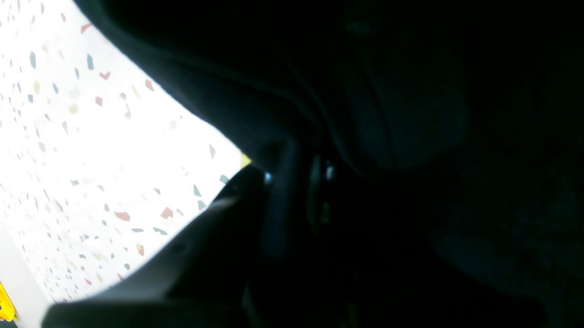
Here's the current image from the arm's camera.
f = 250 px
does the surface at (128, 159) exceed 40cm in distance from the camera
No.
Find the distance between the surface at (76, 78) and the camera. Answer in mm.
Approximately 167mm.
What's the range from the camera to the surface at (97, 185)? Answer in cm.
Approximately 20.7cm.
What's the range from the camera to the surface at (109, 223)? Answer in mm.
Approximately 224mm.
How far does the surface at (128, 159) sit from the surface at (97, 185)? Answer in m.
Approximately 0.056m.
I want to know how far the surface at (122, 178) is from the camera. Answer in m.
Approximately 0.192m.
